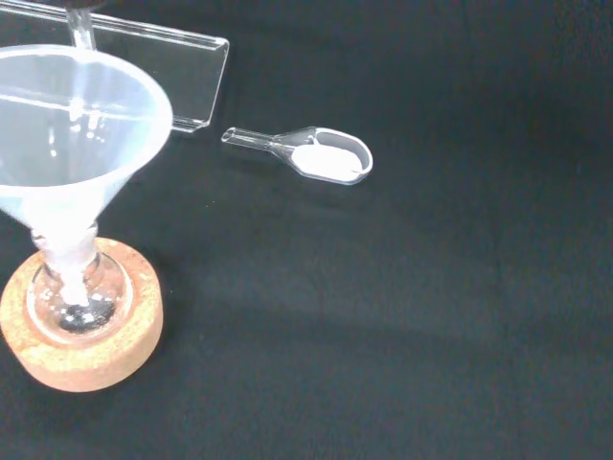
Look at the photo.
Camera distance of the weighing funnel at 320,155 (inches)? Around 16.2 in.
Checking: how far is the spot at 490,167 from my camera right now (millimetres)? Roughly 447 mm.
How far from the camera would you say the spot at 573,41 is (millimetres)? About 552 mm from the camera.
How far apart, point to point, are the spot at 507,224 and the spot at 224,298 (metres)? About 0.208 m apart.
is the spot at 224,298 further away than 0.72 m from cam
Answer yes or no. no
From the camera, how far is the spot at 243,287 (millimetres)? Depth: 360 mm.
